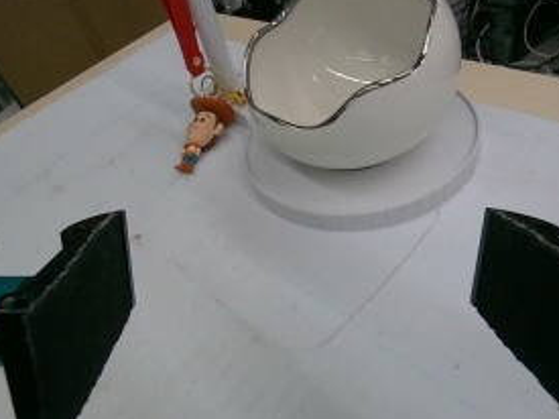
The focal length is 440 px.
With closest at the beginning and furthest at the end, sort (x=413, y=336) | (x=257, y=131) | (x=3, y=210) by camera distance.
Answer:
(x=413, y=336) → (x=257, y=131) → (x=3, y=210)

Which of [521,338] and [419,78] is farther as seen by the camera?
[419,78]

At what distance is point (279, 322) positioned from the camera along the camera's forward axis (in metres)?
0.245

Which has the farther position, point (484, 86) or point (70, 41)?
point (70, 41)

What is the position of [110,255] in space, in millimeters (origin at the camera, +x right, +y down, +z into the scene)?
(-35, 9, 89)

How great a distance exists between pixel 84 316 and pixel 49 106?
1.711 feet

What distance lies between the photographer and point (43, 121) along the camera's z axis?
0.494 m

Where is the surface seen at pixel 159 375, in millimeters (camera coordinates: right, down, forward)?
(-66, 91, 237)

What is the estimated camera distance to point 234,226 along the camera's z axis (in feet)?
0.997

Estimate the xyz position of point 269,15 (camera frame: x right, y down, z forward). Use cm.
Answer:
(-3.5, -63.3, 145.0)

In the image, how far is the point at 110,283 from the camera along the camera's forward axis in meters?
0.088

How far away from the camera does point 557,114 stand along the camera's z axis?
0.324 meters

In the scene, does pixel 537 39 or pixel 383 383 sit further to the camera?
pixel 537 39

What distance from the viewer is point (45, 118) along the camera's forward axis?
0.495 m

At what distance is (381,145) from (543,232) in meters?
0.176

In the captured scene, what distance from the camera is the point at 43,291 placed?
0.065m

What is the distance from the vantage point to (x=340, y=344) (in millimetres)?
228

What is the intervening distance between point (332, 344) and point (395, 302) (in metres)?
0.041

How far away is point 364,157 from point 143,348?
0.171m

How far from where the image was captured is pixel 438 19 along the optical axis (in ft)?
0.775

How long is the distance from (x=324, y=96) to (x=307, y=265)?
0.135 metres

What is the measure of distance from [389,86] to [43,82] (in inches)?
73.02

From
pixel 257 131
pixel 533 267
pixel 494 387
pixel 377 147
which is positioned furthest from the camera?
pixel 257 131
